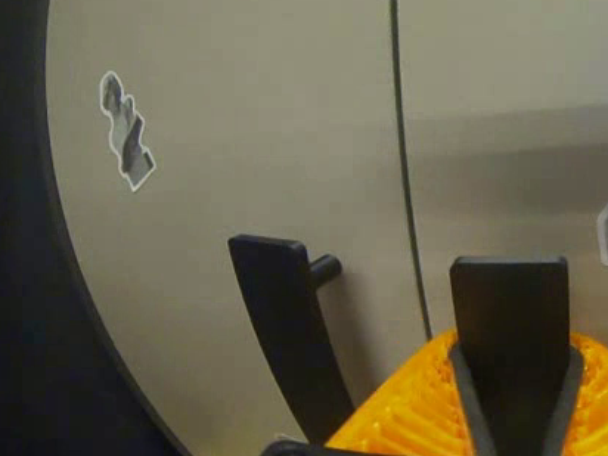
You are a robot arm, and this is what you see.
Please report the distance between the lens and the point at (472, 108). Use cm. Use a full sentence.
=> Relative to the camera, the point at (472, 108) sits at a depth of 13.1 cm.
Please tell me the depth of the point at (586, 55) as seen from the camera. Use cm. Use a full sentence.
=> By my estimate, the point at (586, 55) is 10.6 cm from the camera.
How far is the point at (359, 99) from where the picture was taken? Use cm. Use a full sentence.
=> The point at (359, 99) appears at a camera distance of 15.2 cm.
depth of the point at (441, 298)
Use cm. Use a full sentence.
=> The point at (441, 298) is at a depth of 16.0 cm.
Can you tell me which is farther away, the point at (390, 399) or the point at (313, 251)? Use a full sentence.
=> Of the point at (390, 399) and the point at (313, 251), the more remote from the camera is the point at (313, 251).
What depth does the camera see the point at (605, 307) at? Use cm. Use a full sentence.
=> The depth at the point at (605, 307) is 12.9 cm.
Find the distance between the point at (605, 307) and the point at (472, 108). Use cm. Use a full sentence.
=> The real-world distance between the point at (605, 307) and the point at (472, 108) is approximately 8.6 cm.
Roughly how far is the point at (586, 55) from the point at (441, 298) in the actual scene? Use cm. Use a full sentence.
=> As the crow flies, the point at (586, 55) to the point at (441, 298) is 10.4 cm.
